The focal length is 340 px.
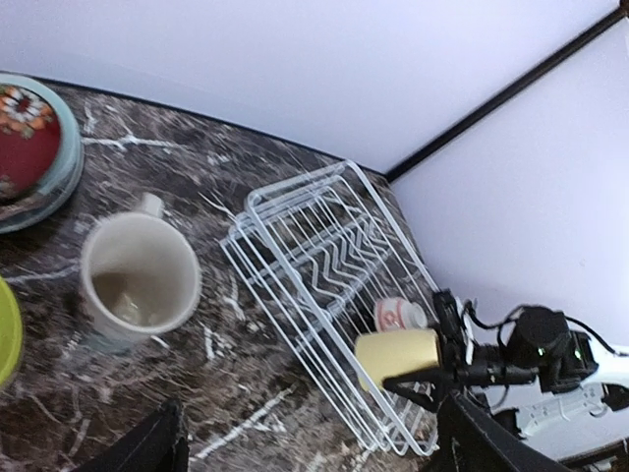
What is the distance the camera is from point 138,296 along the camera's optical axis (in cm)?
32.2

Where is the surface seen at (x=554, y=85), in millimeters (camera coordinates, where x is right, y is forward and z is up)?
(692, 695, 424)

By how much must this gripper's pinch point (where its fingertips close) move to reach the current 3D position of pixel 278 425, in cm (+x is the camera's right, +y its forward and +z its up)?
(-3.7, 28.3, -18.0)

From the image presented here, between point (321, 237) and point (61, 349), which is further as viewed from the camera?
point (321, 237)

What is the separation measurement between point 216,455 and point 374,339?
0.794 feet

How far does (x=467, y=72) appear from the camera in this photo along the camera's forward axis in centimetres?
69.1

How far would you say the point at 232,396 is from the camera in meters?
0.358

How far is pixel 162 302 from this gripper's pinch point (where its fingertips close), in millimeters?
229

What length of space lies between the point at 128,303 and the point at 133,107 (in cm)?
31.3

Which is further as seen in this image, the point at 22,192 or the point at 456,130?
the point at 456,130

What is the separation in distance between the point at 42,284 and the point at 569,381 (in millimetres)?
617

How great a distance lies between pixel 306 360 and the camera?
458mm

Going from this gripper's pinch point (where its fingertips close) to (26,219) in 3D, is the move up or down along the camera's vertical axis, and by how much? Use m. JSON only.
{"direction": "up", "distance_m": 0.071}

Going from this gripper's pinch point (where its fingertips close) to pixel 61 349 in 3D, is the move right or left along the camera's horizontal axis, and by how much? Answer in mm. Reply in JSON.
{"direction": "left", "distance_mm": 239}

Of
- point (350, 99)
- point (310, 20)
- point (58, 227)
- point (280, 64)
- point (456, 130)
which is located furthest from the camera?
point (456, 130)

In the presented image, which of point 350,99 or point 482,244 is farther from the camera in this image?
point 482,244

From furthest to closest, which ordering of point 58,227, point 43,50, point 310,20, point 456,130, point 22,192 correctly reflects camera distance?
point 456,130
point 310,20
point 43,50
point 58,227
point 22,192

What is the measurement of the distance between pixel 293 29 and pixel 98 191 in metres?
0.387

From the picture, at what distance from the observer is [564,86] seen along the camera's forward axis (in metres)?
0.675

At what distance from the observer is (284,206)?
59.0cm

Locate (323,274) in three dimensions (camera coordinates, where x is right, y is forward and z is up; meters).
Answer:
(0.030, 0.574, -0.064)

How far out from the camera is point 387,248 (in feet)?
2.536

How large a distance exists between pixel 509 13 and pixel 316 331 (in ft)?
2.494

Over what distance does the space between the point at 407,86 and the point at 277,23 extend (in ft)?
1.182

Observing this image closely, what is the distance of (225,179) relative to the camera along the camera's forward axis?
52.5 centimetres

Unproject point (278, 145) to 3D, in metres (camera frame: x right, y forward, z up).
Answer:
(-0.057, 0.677, 0.190)

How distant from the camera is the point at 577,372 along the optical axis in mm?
305
